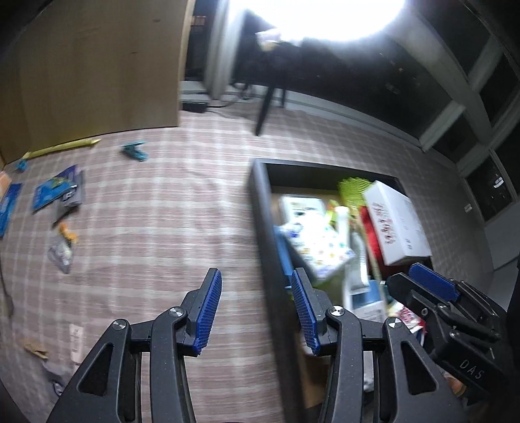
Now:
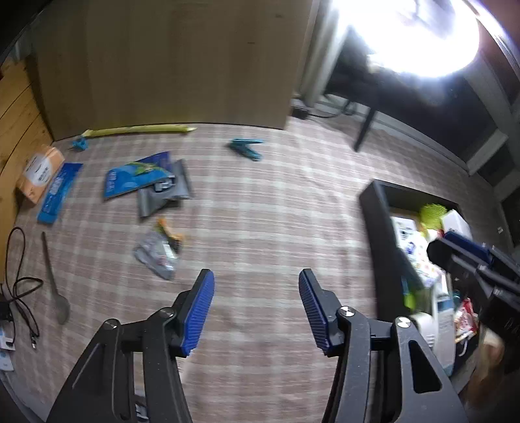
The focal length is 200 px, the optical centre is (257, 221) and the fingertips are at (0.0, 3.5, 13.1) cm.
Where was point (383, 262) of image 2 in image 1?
[265, 249]
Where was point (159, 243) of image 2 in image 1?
[61, 243]
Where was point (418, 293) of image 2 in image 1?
[315, 285]
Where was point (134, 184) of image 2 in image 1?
[50, 196]
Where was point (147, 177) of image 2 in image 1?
[59, 189]
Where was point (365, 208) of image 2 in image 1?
[251, 192]
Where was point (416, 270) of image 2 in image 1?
[304, 256]
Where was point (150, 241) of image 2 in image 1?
[56, 242]
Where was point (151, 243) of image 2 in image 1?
[57, 244]
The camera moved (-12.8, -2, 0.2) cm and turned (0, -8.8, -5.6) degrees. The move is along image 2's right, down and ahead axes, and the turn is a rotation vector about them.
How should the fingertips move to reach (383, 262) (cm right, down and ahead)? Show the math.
Match in image 1: (265, 249)
Lens distortion: too large to triangulate
Depth ≈ 22.5 cm
Right of the camera ≈ 16.8 cm
Down from the camera ≈ 5.5 cm
From the fingertips = (right, down, depth) - fingertips = (16.8, 5.5, 22.5) - (0.0, 3.5, 13.1) = (16.8, 2.0, 9.4) cm
Would the fingertips close on that exact spot? no
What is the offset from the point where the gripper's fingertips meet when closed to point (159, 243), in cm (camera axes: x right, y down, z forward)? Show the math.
Match in image 1: (61, 243)
Lens distortion: too large to triangulate
Depth ≈ 20.7 cm
Right of the camera ≈ -11.1 cm
Down from the camera ≈ 2.6 cm
From the fingertips = (right, down, depth) - fingertips = (-11.1, 2.6, 20.7) - (0.0, 3.5, 13.1) = (-11.1, -0.9, 7.6) cm
Would the fingertips close on that exact spot? no
